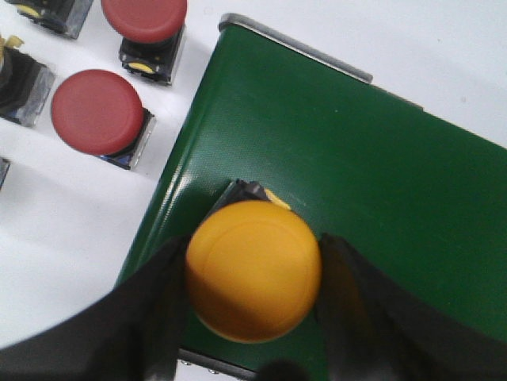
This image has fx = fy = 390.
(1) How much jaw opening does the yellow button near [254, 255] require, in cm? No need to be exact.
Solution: It measures about 4 centimeters.
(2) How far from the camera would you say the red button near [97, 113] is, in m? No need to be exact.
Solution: About 0.17 meters.
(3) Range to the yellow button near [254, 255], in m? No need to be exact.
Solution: Its depth is about 0.11 meters.
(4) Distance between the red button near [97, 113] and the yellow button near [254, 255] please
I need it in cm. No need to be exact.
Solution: About 10 centimeters.
